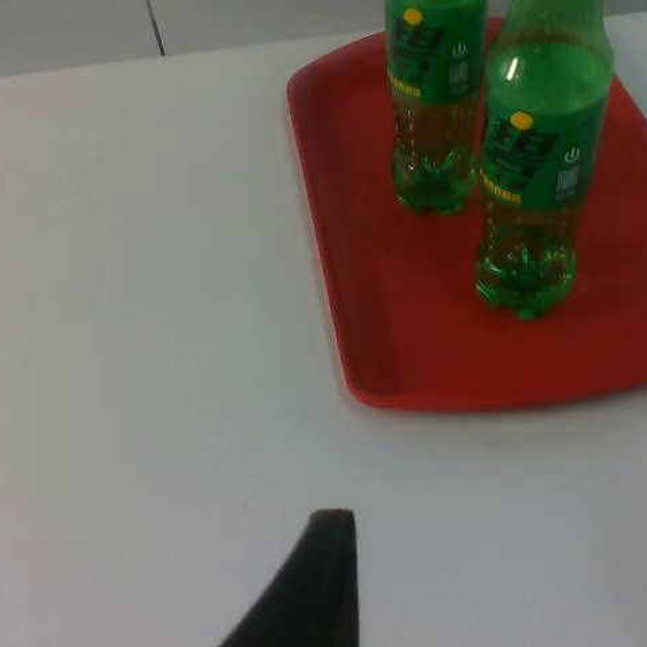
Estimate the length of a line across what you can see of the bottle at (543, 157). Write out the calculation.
Real span ≈ 5.7 cm
Endpoints: (482, 154), (593, 160)
Span in the image = √((593 − 482)² + (160 − 154)²) = 111 px
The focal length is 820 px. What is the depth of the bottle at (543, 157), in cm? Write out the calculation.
Depth = focal length × real span ÷ span in the image = 820 × 5.7 ÷ 111 = 42.1 cm
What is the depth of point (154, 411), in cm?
48.1
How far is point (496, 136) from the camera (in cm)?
41.9
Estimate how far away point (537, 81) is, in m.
0.39
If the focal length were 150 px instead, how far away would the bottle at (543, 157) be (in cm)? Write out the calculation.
Depth = focal length × real span ÷ span in the image = 150 × 5.7 ÷ 111 = 7.7 cm
